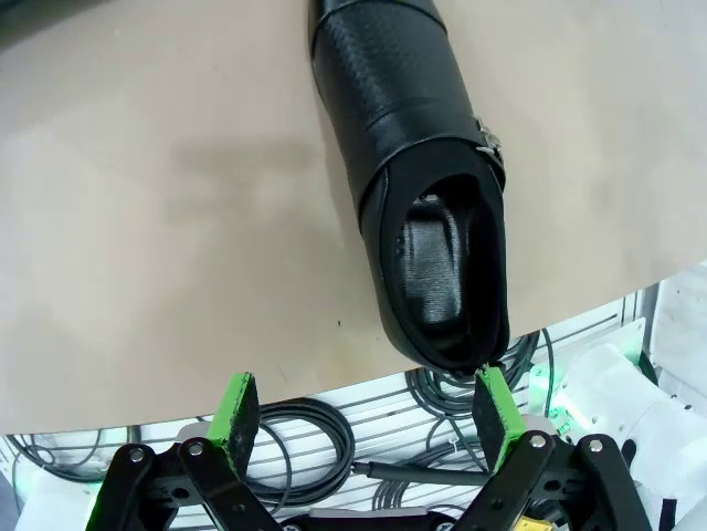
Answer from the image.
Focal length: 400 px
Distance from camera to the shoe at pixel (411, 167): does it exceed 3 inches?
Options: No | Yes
Yes
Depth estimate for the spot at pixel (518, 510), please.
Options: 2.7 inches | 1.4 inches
2.7 inches
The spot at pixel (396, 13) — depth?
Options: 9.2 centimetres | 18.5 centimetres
18.5 centimetres
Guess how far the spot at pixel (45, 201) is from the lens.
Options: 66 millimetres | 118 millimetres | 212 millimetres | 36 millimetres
212 millimetres
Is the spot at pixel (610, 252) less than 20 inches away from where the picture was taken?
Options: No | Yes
Yes
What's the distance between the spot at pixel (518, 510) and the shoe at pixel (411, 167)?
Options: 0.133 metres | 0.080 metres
0.133 metres
